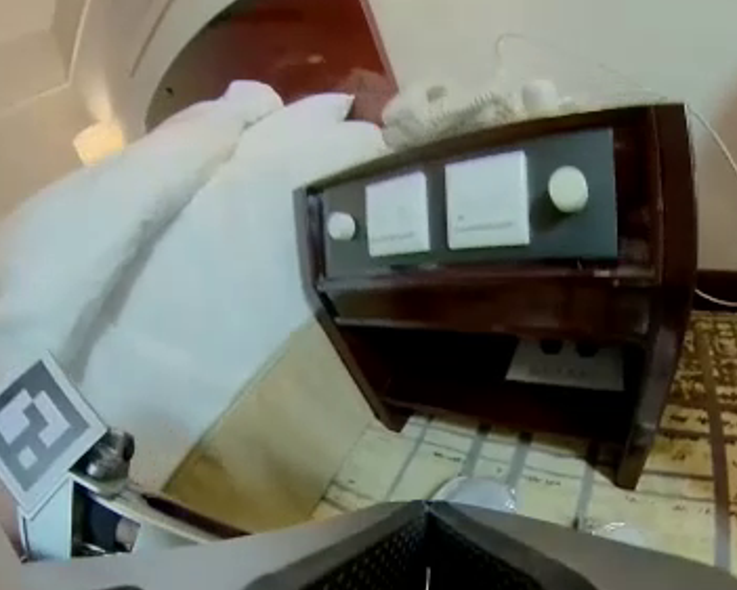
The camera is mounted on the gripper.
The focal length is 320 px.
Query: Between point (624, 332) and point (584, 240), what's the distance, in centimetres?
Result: 10.1
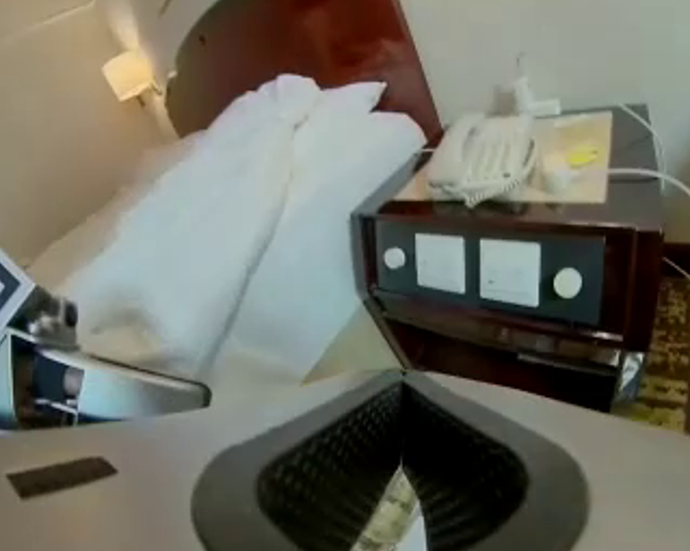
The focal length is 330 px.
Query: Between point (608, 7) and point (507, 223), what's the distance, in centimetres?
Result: 52.4
